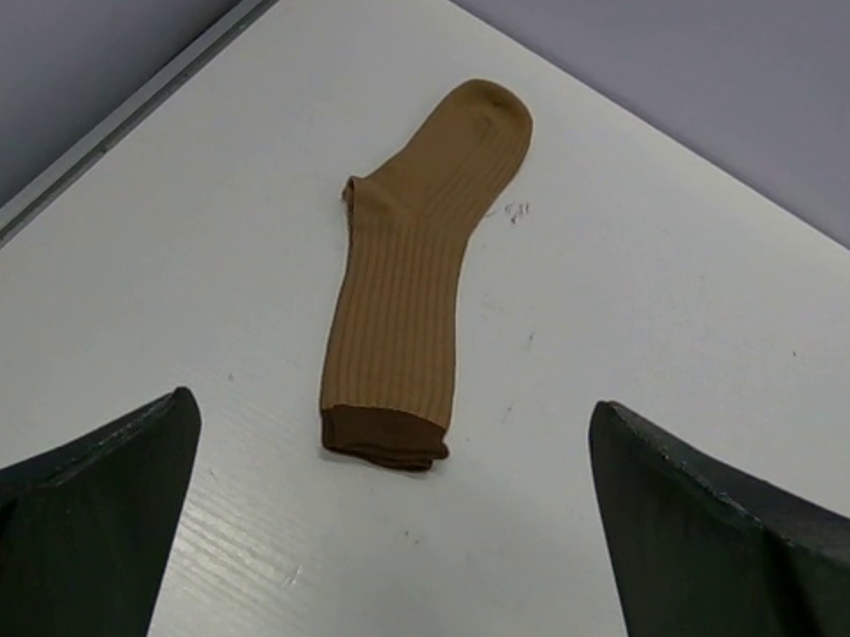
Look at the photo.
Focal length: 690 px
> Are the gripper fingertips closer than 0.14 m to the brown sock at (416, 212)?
no
